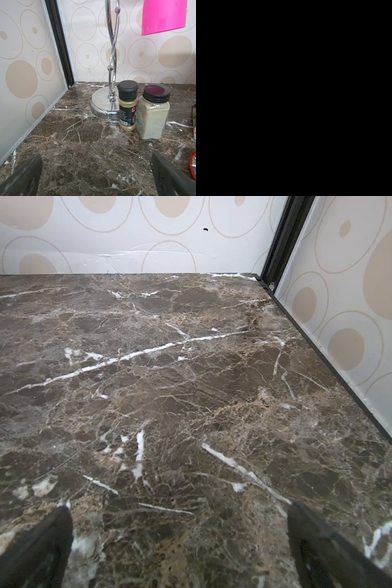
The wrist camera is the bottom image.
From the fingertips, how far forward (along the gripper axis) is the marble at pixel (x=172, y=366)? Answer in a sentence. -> Only counting the approach direction, the marble at pixel (x=172, y=366) is forward of the fingertip plane by 16.7 cm.
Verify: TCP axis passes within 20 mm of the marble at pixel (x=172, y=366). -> Yes.
